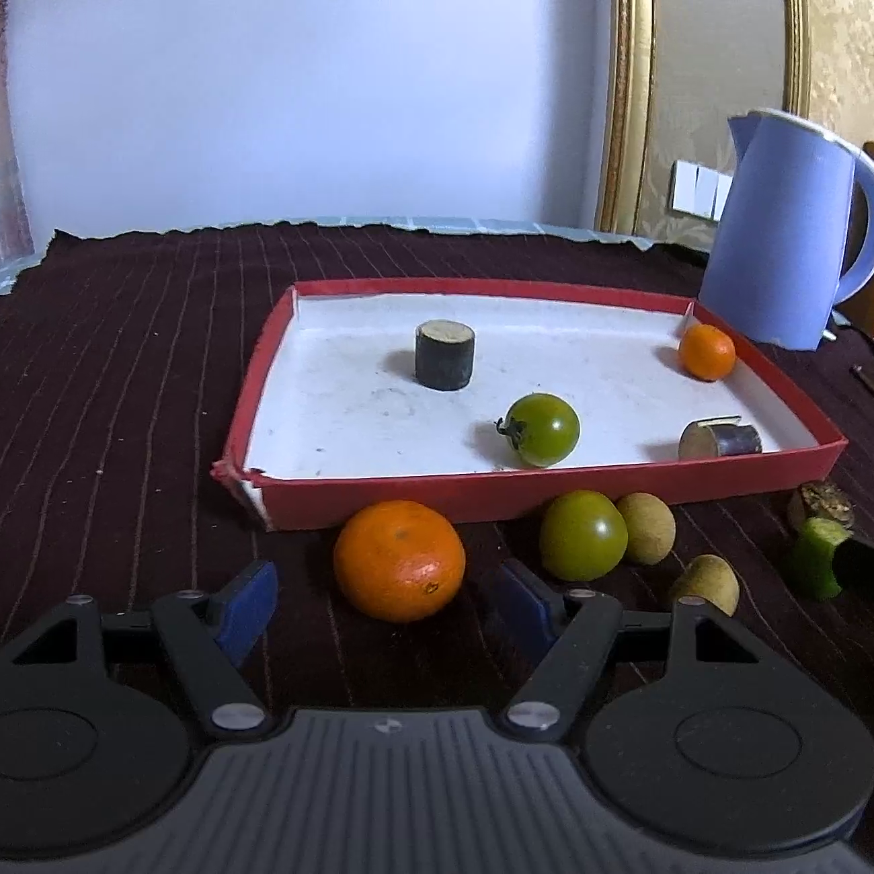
If the orange seen at (397, 557) were moved to exactly where the blue kettle seen at (774, 280) is, would it look smaller in the photo? -> yes
If you edit the photo so the orange seen at (397, 557) and the green tomato seen at (539, 426) trade places, would the green tomato seen at (539, 426) then be on the left or right of the orange seen at (397, 557)? -> left
Swiping on a touchscreen showing this image from the blue kettle seen at (774, 280) straight over to the orange seen at (397, 557), would the swipe go left or right? -> left
If paint floods the photo upward from the bottom, does the blue kettle seen at (774, 280) stay clear of it longer than the green tomato seen at (539, 426)? -> yes
Going sideways from the right border of the picture to the green tomato seen at (539, 426), would the path cross the blue kettle seen at (774, 280)'s horizontal position? -> yes
